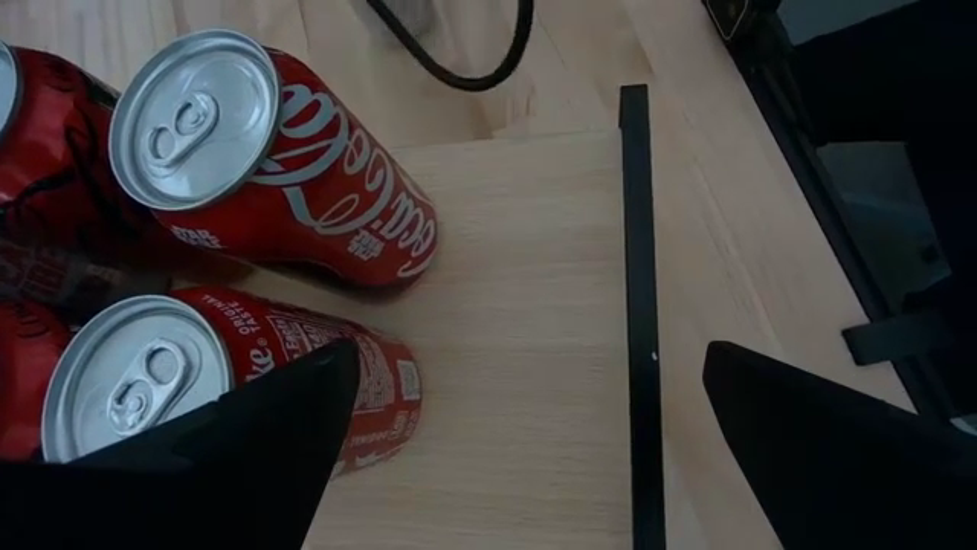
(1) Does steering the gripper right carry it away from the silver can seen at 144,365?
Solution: Yes.
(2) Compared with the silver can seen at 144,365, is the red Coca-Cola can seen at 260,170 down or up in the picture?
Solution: up
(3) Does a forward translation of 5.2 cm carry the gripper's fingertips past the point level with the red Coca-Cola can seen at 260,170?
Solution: Yes.
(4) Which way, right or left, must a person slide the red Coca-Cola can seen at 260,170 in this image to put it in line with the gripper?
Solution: right
